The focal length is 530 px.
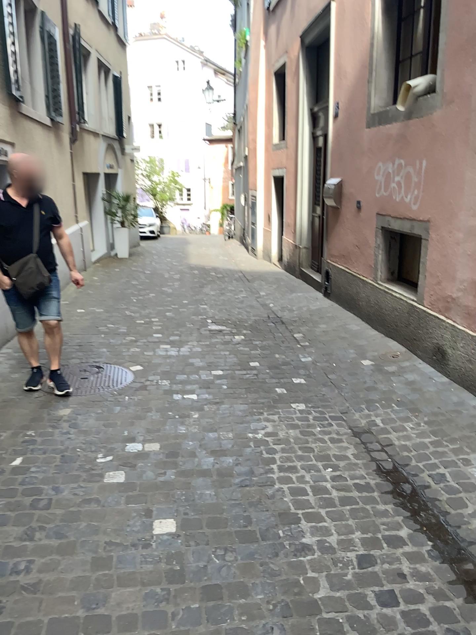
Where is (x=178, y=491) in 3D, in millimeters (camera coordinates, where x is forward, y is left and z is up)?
(2467, 274, -845)

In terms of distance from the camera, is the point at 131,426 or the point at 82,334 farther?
the point at 82,334

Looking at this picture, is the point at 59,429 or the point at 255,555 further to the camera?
the point at 59,429

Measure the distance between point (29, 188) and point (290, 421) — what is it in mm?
2250

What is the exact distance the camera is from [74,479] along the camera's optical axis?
99.9 inches

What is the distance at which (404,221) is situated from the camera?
14.5 ft

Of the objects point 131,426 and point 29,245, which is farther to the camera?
point 29,245

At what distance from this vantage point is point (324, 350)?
452 centimetres

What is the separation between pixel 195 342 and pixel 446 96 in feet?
9.06

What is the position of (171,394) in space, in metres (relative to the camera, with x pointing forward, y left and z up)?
(3.60, 0.45, -0.57)

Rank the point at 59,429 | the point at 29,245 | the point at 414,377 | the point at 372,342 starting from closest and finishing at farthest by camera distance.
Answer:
the point at 59,429 → the point at 29,245 → the point at 414,377 → the point at 372,342

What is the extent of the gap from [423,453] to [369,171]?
304 centimetres

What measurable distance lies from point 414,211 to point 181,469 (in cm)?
276

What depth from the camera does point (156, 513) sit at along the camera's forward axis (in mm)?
2299

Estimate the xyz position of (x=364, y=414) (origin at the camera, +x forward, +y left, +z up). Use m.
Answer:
(3.31, -0.80, -0.65)

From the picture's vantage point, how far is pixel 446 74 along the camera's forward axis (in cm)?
362

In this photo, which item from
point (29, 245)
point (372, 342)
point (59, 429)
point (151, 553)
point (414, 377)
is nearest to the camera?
point (151, 553)

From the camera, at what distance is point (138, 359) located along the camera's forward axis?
14.0 feet

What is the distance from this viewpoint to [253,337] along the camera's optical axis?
4.91 meters

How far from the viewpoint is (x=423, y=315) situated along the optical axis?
412cm

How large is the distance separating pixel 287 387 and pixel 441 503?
153cm

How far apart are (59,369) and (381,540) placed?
2686mm

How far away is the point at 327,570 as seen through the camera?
1.99 metres
